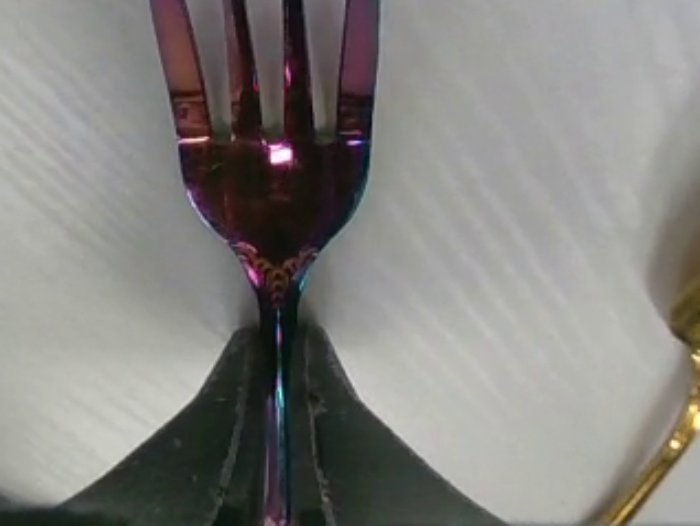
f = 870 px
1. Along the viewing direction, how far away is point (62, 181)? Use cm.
12.3
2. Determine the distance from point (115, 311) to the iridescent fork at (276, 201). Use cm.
4.2
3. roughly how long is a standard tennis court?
A standard tennis court is about 23.8 metres (78 feet) long.
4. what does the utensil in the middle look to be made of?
Shiny metal
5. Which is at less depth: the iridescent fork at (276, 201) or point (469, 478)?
iridescent fork at (276, 201)
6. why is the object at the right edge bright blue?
It isn't blue, it's gold.
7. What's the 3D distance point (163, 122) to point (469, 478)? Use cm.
10.4
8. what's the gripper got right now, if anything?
It's holding an iridescent purple fork by its handle, between the two dark jaws.
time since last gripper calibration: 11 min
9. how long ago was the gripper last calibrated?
The gripper was last calibrated 11 minutes ago.
